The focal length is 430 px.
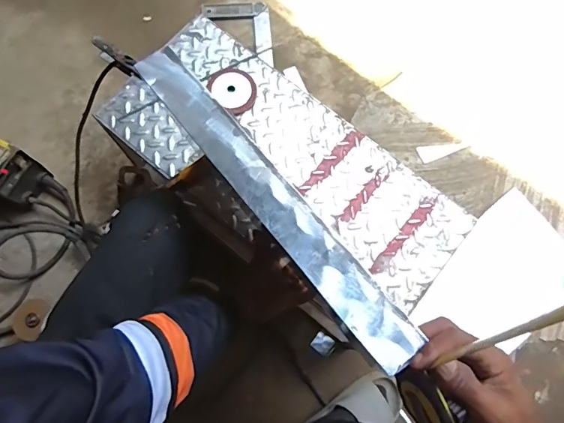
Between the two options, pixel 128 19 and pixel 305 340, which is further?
pixel 128 19

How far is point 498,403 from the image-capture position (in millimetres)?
355

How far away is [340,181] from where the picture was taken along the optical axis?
783 mm

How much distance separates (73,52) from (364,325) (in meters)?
1.198

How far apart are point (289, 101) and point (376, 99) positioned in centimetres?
43.6

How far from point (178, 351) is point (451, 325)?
282mm

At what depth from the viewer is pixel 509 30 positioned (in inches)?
45.35

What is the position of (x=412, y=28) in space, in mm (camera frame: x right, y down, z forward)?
(367, -512, 1211)

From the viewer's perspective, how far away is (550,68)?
1126 millimetres

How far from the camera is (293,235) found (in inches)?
17.14

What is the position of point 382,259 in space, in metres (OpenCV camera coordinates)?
(0.175, 0.084, 0.748)

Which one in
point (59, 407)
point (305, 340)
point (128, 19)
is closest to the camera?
point (59, 407)

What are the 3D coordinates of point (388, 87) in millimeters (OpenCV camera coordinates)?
(292, -341, 1187)

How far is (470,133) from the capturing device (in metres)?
1.176

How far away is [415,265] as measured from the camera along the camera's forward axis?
0.744m

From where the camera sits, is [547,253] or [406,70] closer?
[547,253]

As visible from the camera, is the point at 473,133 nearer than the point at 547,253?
No

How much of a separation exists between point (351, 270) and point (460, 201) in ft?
2.551

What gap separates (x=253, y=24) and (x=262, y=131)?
21.75 inches

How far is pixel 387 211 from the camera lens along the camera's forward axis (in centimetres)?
77.0

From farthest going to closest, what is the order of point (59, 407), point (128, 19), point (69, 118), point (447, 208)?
point (128, 19) → point (69, 118) → point (447, 208) → point (59, 407)

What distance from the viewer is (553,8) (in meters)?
1.151

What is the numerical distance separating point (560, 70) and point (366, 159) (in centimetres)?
70.6
